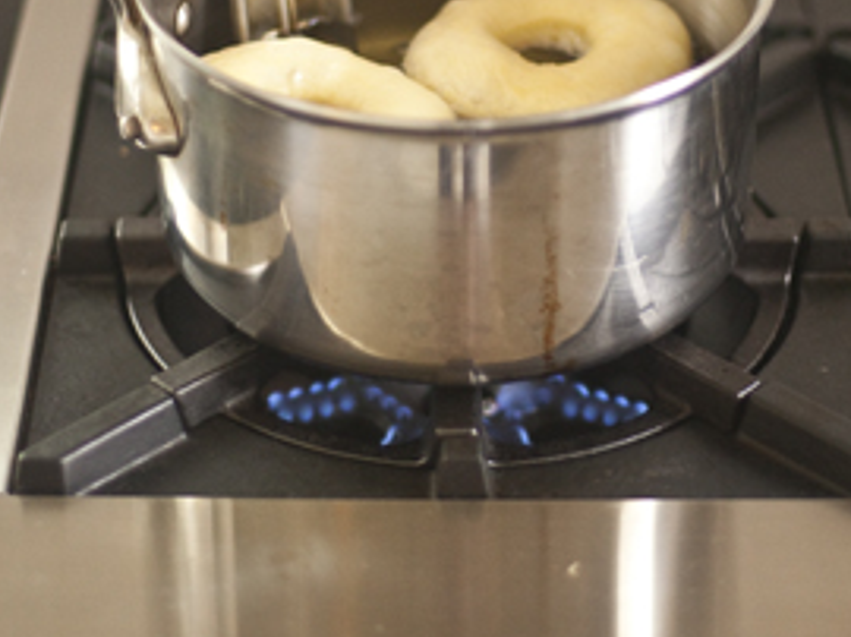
the raw doughnut dough located at column 556, row 26 z distance from camera (centimeters): 82.3
